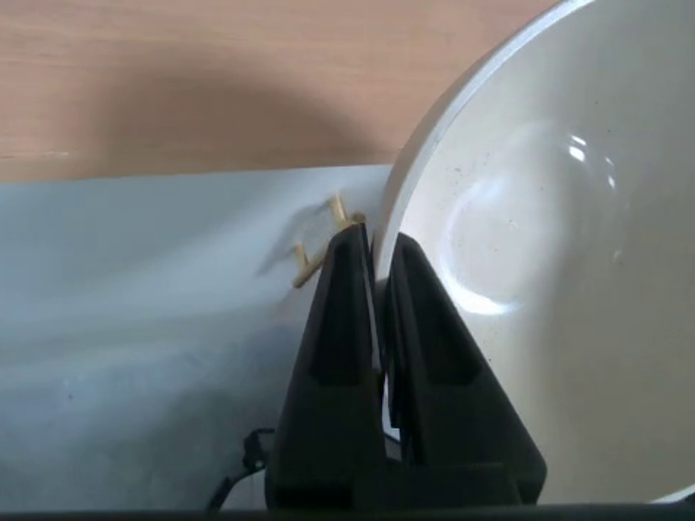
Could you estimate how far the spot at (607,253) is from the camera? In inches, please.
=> I'd estimate 6.5 in.
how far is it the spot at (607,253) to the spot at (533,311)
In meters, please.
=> Approximately 0.032 m.
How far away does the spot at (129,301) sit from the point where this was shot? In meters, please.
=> Roughly 0.409 m.
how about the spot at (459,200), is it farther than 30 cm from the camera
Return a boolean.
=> False
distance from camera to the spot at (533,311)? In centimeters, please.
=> Around 17.0 cm.
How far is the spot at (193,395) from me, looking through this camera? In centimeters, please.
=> 88.7 cm or so.
